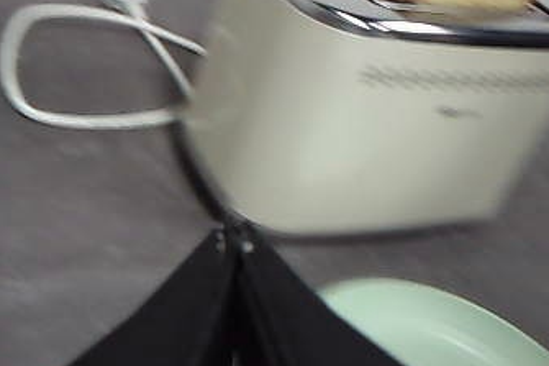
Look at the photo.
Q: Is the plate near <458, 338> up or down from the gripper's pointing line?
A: down
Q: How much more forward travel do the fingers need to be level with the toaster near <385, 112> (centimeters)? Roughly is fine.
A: 30
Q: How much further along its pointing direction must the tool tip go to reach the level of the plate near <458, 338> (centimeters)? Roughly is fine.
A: 27
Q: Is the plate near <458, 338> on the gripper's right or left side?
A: right
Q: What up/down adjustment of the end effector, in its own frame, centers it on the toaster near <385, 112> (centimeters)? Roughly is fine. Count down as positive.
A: 10
